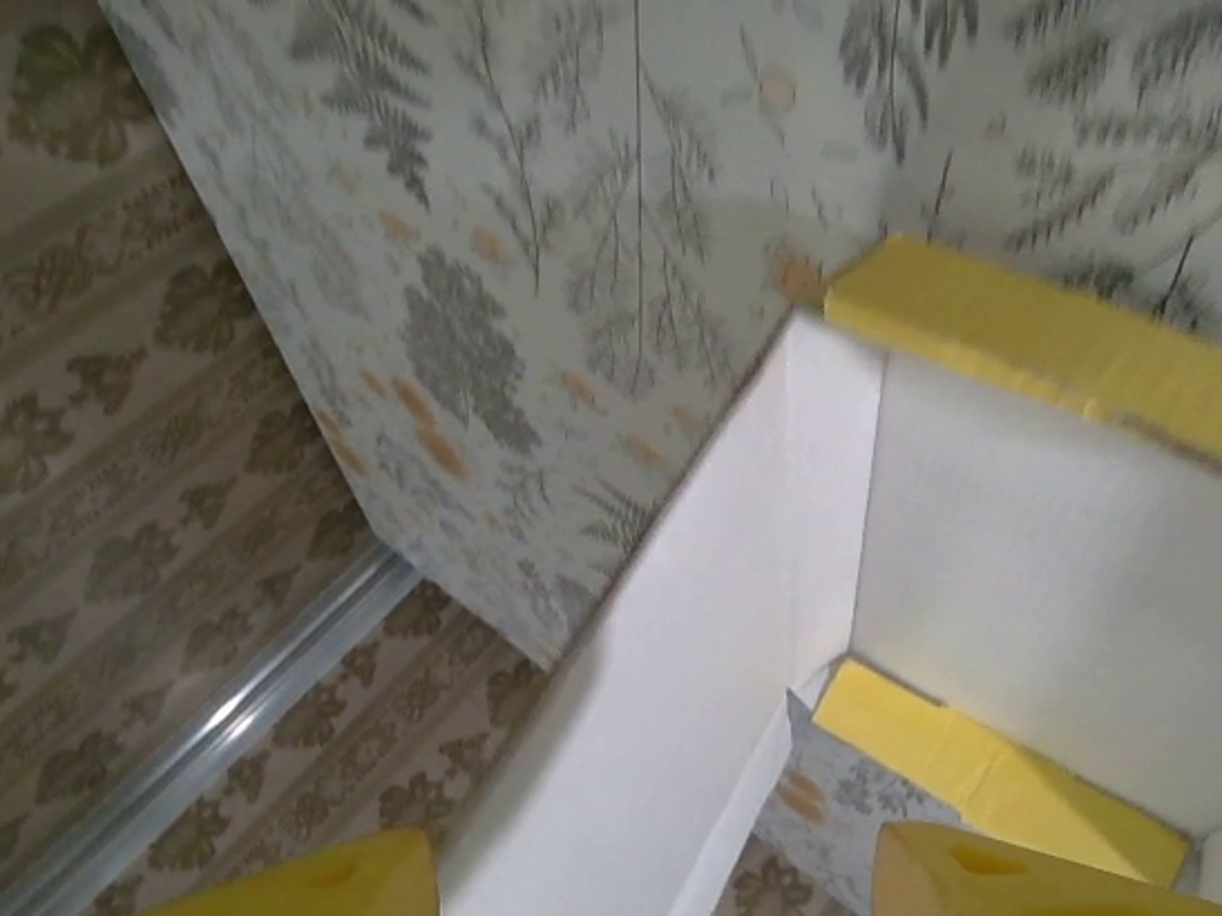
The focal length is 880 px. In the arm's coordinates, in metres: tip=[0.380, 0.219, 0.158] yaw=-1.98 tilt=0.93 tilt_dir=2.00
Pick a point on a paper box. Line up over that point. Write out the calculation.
Paper box: pixel (999, 490)
Spot straight below the gripper: (1214, 179)
Gap right in the picture ≈ 0.000 m
Gap up in the picture ≈ -0.085 m
Picture right, in the arm's axes = (cos(yaw), sin(yaw)) = (cos(-1.98), sin(-1.98)) = (-0.398, -0.917)
Picture up, in the arm's axes = (-sin(yaw), cos(yaw)) = (0.917, -0.398)
Move = gap right × picture right + gap up × picture up = 0.000 × (-0.398, -0.917) + (-0.085) × (0.917, -0.398) = (-0.078, 0.034) m
Goal = tip + move = (0.380, 0.219) + (-0.078, 0.034) = (0.302, 0.253) m
Distance to move = √((-0.078)² + 0.034²) = 0.085 m
Lined up before moving (within 0.02 m)? 0.085 ≥ 0.02, so no
